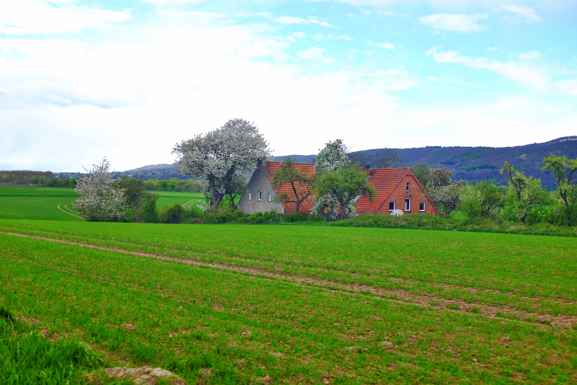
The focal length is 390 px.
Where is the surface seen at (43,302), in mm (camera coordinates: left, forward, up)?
(5565, 8828, -2493)

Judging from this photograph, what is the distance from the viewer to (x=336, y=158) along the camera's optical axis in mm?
45969

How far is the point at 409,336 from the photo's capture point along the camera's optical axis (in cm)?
753

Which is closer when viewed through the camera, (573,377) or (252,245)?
(573,377)

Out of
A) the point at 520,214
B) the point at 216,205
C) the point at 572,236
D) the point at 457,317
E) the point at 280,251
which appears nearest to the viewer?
the point at 457,317

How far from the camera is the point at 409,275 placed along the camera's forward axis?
13.3m

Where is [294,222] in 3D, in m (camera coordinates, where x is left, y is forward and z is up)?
(-0.68, 42.47, -3.26)

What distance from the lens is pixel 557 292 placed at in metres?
11.3

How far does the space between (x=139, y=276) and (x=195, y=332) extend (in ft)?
18.6

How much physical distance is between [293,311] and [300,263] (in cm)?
645

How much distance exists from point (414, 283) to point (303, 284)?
138 inches

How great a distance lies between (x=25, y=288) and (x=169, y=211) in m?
40.7

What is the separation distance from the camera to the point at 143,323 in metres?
7.72

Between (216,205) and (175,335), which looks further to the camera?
(216,205)

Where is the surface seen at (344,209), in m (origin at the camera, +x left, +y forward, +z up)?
(-6.05, 41.84, -1.83)

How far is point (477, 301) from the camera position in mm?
10438

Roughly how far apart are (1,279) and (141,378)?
8648 millimetres

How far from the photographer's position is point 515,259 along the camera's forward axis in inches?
673

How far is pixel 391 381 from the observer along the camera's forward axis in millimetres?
5766

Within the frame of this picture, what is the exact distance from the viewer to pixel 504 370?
6137 mm

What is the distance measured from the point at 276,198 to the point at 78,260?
32.8 metres

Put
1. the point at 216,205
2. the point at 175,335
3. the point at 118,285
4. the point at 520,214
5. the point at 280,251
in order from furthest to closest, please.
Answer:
the point at 216,205, the point at 520,214, the point at 280,251, the point at 118,285, the point at 175,335

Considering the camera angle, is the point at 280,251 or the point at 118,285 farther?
the point at 280,251
